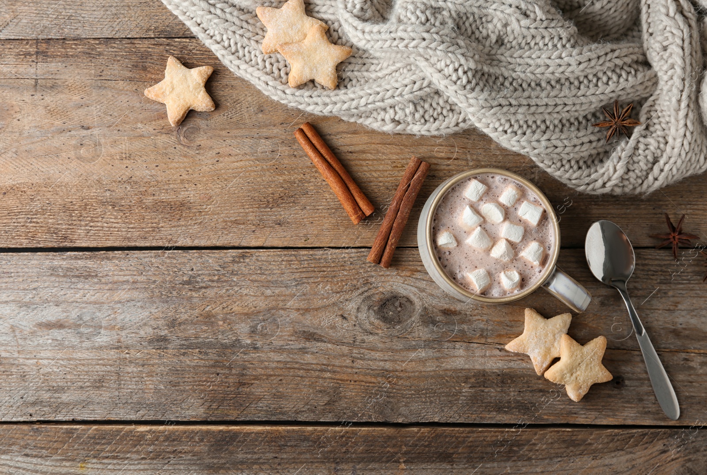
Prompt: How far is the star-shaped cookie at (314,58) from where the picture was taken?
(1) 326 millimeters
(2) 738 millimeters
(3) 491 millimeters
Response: 1

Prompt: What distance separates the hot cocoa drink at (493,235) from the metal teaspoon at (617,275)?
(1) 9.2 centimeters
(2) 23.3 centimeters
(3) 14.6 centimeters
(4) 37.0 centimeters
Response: 1

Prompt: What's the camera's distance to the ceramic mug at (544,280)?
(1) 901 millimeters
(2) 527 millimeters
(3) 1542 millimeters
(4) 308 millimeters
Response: 4

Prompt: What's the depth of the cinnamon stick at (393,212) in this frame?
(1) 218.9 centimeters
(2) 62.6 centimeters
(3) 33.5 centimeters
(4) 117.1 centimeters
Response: 3

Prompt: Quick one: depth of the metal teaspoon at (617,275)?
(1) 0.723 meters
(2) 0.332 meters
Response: 2

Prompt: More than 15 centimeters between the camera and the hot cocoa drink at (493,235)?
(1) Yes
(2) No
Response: 1

